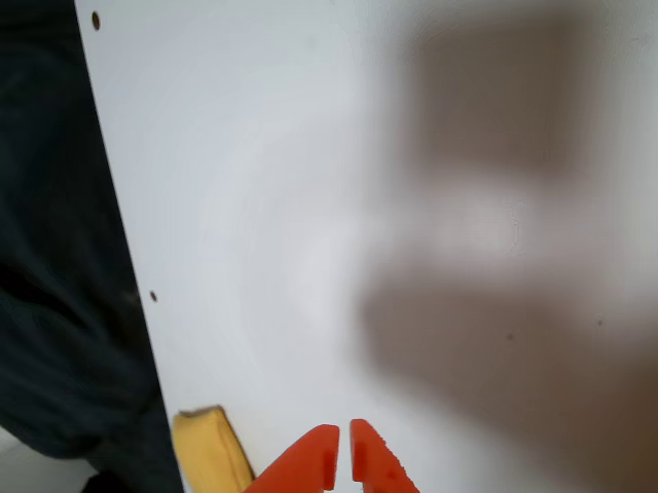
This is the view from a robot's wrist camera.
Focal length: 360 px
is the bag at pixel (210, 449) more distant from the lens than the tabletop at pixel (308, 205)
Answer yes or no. Yes.
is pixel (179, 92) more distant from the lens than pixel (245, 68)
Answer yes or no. Yes.
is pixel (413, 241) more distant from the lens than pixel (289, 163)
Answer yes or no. No.
